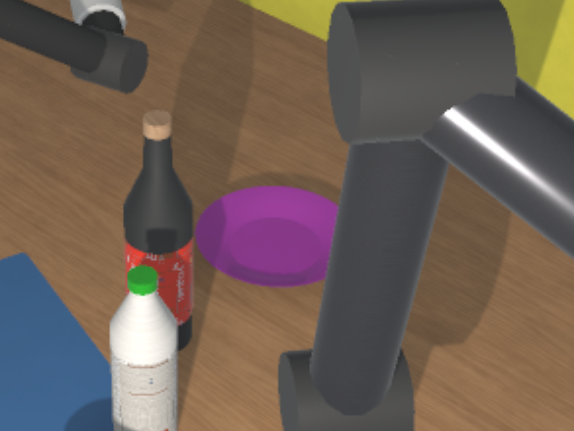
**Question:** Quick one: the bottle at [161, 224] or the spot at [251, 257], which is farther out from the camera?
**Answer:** The spot at [251, 257] is the farther one.

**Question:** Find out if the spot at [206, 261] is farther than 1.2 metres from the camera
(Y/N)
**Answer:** Y

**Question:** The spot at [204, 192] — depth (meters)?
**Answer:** I'd say 1.80 metres.

